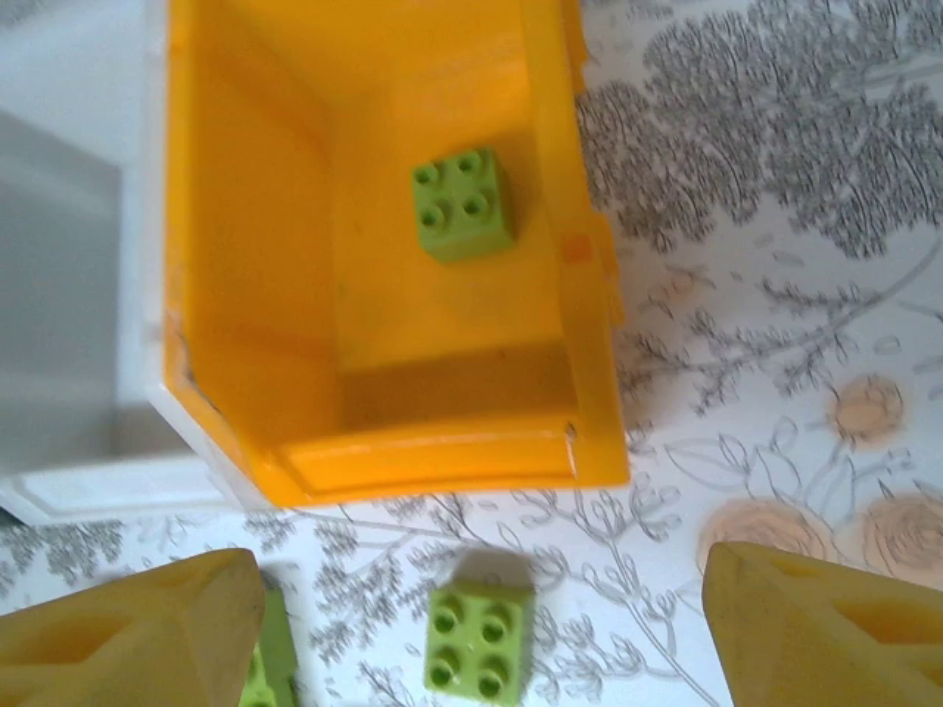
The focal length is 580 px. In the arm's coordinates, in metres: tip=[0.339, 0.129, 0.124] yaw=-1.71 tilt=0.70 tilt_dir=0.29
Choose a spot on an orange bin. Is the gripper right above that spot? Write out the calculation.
Orange bin: pixel (355, 367)
Spot straight below the gripper: (587, 512)
Offset right in the picture ~ -0.087 m
Offset up in the picture ~ 0.056 m
Picture right, in the arm's axes = (cos(yaw), sin(yaw)) = (cos(-1.71), sin(-1.71)) = (-0.139, -0.990)
Picture up, in the arm's axes = (-sin(yaw), cos(yaw)) = (0.990, -0.139)
Move = offset right * picture right + offset up * picture up = -0.087 * (-0.139, -0.990) + 0.056 * (0.990, -0.139) = (0.068, 0.078) m
Target = tip + move = (0.339, 0.129) + (0.068, 0.078) = (0.407, 0.207) m
Distance to move = sqrt(0.068**2 + 0.078**2) = 0.103 m
Lined up (within 0.02 m)? 0.103 >= 0.02, so no
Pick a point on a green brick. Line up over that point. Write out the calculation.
Green brick: pixel (460, 192)
Spot straight below the gripper: (587, 512)
Offset right in the picture ~ -0.034 m
Offset up in the picture ~ 0.110 m
Picture right, in the arm's axes = (cos(yaw), sin(yaw)) = (cos(-1.71), sin(-1.71)) = (-0.139, -0.990)
Picture up, in the arm's axes = (-sin(yaw), cos(yaw)) = (0.990, -0.139)
Move = offset right * picture right + offset up * picture up = -0.034 * (-0.139, -0.990) + 0.110 * (0.990, -0.139) = (0.114, 0.018) m
Target = tip + move = (0.339, 0.129) + (0.114, 0.018) = (0.453, 0.147) m
Distance to move = sqrt(0.114**2 + 0.018**2) = 0.115 m
Lined up before moving (within 0.02 m)? 0.115 >= 0.02, so no
